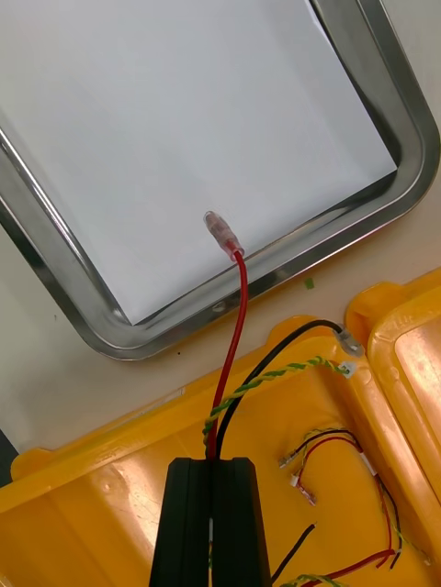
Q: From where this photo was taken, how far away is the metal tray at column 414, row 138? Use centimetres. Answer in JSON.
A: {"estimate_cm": 21.2}
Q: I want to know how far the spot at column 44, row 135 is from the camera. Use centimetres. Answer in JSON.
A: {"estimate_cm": 24.5}
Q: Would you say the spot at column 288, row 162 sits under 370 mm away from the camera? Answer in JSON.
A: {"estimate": true}
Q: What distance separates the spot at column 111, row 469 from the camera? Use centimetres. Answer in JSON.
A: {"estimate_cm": 30.7}
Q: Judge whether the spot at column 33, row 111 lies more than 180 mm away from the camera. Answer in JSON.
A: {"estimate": true}
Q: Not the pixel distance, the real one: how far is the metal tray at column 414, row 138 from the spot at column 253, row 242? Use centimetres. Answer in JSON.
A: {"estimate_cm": 11.5}
